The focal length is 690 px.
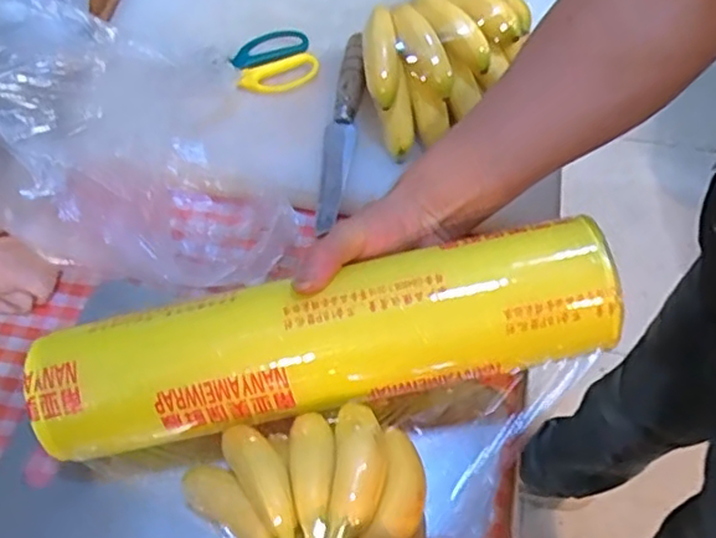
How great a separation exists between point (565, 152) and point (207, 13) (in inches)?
16.14

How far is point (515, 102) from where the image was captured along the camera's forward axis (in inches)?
18.05

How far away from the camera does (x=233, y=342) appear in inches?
17.06

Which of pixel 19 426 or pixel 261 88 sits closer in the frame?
pixel 19 426

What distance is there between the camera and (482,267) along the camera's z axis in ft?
1.41

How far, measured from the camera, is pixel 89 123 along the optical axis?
497 millimetres

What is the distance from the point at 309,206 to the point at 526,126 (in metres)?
0.21

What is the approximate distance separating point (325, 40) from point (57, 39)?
0.842 ft

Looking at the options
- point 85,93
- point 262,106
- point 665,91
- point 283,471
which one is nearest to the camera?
point 283,471

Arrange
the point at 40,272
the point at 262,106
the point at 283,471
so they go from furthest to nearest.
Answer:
the point at 262,106 → the point at 40,272 → the point at 283,471

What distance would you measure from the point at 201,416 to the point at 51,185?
20.2 centimetres

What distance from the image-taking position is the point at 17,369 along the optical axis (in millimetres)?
519

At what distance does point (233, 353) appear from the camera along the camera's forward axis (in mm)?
434

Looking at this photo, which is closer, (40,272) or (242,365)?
(242,365)

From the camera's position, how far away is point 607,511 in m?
1.27

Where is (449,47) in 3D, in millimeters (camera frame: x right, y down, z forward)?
(74, -181, 584)

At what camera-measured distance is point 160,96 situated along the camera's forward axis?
55.3cm

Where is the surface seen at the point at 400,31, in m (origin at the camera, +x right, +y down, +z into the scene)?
(0.034, -0.197, 0.588)

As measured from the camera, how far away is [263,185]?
586mm

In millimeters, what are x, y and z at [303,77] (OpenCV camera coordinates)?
(-52, -175, 643)

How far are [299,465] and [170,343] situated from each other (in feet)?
0.37

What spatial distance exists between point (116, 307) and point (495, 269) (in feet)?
1.02

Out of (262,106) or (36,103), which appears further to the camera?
(262,106)
